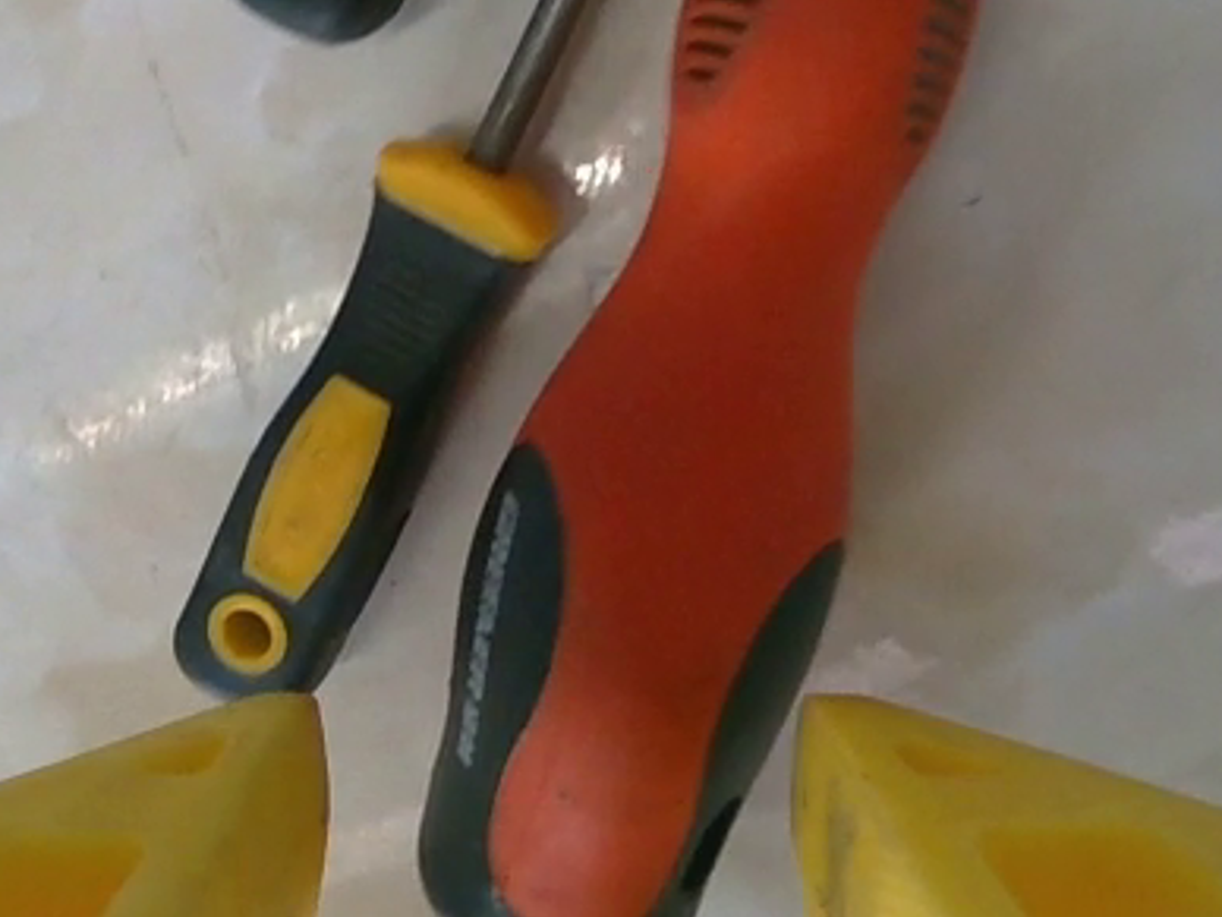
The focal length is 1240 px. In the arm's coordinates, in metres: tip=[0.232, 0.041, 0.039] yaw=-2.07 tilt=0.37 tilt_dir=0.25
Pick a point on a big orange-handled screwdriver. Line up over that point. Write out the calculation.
Big orange-handled screwdriver: pixel (710, 370)
Where the gripper would land: (567, 739)
Offset right in the image ≈ 0.010 m
Offset up in the image ≈ 0.028 m
Image right, in the arm's axes = (cos(yaw), sin(yaw)) = (cos(-2.07), sin(-2.07)) = (-0.479, -0.878)
Image up, in the arm's axes = (-sin(yaw), cos(yaw)) = (0.878, -0.479)
Move = offset right × image right + offset up × image up = 0.010 × (-0.479, -0.878) + 0.028 × (0.878, -0.479) = (0.020, -0.022) m
Target = tip + move = (0.232, 0.041) + (0.020, -0.022) = (0.252, 0.019) m
Distance to move = √(0.020² + (-0.022)²) = 0.030 m
Lined up already (within 0.02 m)? 0.030 ≥ 0.02, so no
